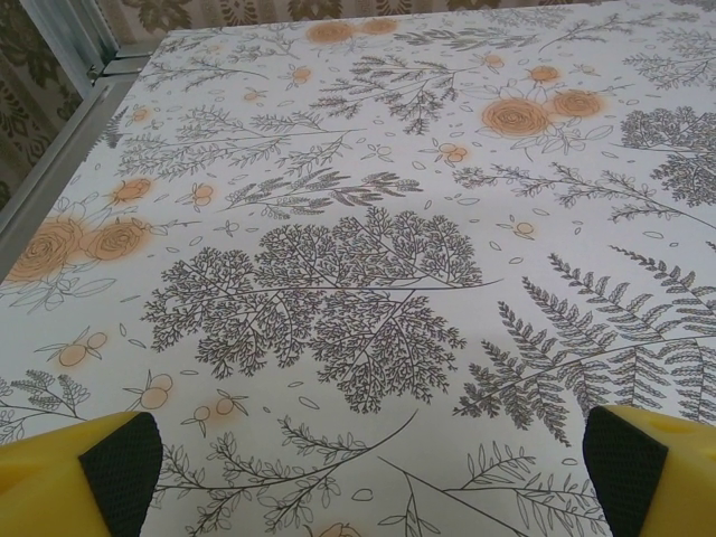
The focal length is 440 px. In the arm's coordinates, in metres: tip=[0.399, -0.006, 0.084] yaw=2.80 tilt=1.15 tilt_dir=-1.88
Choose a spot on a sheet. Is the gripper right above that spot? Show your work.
Sheet: at (369, 251)
Where the gripper would land: (384, 501)
Error right in the picture ≈ -0.003 m
Error up in the picture ≈ 0.110 m
Picture right, in the arm's axes = (cos(yaw), sin(yaw)) = (cos(2.80), sin(2.80)) = (-0.942, 0.335)
Picture up, in the arm's axes = (-sin(yaw), cos(yaw)) = (-0.335, -0.942)
Move = error right × picture right + error up × picture up = -0.003 × (-0.942, 0.335) + 0.110 × (-0.335, -0.942) = (-0.034, -0.105) m
New position = tip + move = (0.399, -0.006) + (-0.034, -0.105) = (0.365, -0.111) m
Distance to move = √((-0.034)² + (-0.105)²) = 0.110 m
Lined up (within 0.02 m)? 0.110 ≥ 0.02, so no
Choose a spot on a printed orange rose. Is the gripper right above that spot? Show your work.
Printed orange rose: at (56, 241)
Where the gripper would land: (384, 501)
Error right in the picture ≈ -0.175 m
Error up in the picture ≈ 0.130 m
Picture right, in the arm's axes = (cos(yaw), sin(yaw)) = (cos(2.80), sin(2.80)) = (-0.942, 0.335)
Picture up, in the arm's axes = (-sin(yaw), cos(yaw)) = (-0.335, -0.942)
Move = error right × picture right + error up × picture up = -0.175 × (-0.942, 0.335) + 0.130 × (-0.335, -0.942) = (0.121, -0.181) m
New position = tip + move = (0.399, -0.006) + (0.121, -0.181) = (0.520, -0.187) m
Distance to move = √(0.121² + (-0.181)²) = 0.218 m
Lined up (within 0.02 m)? 0.218 ≥ 0.02, so no
